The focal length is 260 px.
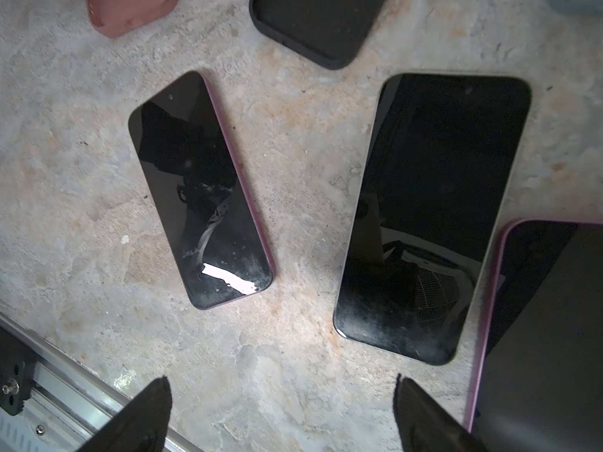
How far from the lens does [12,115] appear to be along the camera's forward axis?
22.2 centimetres

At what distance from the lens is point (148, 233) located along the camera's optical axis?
199mm

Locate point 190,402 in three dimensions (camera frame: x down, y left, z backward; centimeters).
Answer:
(13.5, 9.1, -19.6)

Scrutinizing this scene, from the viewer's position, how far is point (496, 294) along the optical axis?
0.145 m

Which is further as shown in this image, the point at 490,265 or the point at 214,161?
the point at 214,161

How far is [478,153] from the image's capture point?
144mm

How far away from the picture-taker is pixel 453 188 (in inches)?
5.79

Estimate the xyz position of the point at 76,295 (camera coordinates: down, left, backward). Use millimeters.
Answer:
(59, 208, -216)

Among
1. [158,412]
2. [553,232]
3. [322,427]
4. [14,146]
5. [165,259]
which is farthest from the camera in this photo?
[14,146]

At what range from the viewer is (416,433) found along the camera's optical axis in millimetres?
78

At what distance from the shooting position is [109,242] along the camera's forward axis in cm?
20.7

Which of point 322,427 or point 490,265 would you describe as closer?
point 490,265

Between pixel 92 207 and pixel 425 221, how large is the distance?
0.255 metres

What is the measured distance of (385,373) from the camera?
0.166 metres

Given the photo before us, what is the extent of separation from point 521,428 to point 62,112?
0.383 metres

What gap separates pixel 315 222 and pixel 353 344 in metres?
0.079

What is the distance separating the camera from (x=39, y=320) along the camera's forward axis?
227 millimetres

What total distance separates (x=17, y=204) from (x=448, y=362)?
0.375 metres

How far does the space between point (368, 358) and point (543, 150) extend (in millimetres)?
142

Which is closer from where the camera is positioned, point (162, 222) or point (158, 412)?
point (158, 412)

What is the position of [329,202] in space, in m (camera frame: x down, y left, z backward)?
(-0.013, -0.017, -0.170)

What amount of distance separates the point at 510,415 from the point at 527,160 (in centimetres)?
12.8

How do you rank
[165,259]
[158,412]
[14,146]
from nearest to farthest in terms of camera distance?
[158,412], [165,259], [14,146]
